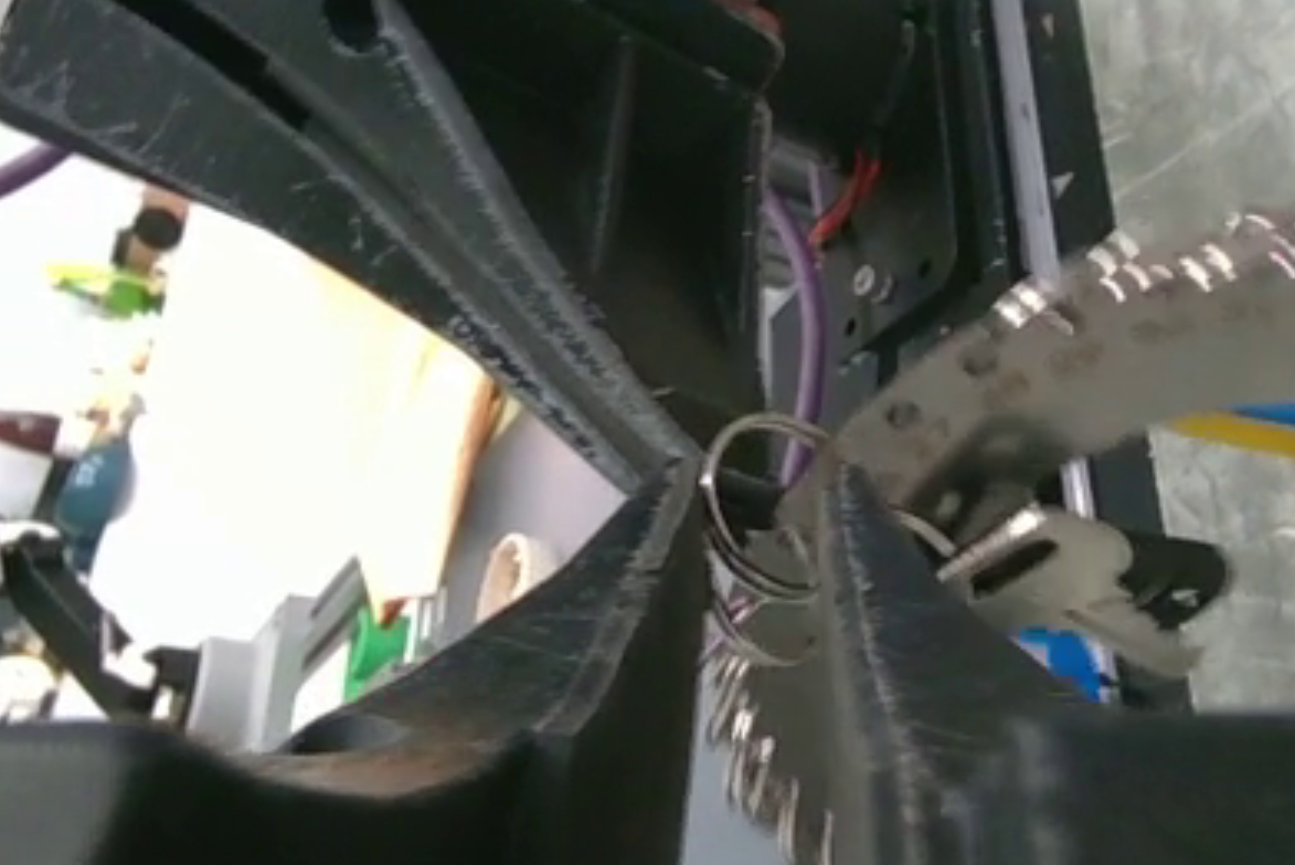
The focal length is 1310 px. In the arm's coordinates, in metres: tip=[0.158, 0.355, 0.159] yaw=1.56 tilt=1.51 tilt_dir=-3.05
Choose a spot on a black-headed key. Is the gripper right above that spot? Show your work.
Black-headed key: pixel (1087, 558)
Where the gripper would land: (1063, 570)
Error right in the image ≈ 0.001 m
Error up in the image ≈ 0.002 m
Image right, in the arm's axes = (cos(yaw), sin(yaw)) = (cos(1.56), sin(1.56)) = (0.011, 1.000)
Image up, in the arm's axes = (-sin(yaw), cos(yaw)) = (-1.000, 0.011)
Move = error right * image right + error up * image up = 0.001 * (0.011, 1.000) + 0.002 * (-1.000, 0.011) = (-0.002, 0.001) m
Target = tip + move = (0.158, 0.355) + (-0.002, 0.001) = (0.156, 0.356) m
Length of the move = sqrt((-0.002)^2 + 0.001^2) = 0.002 m
Lined up (within 0.02 m)? 0.002 < 0.02, so yes
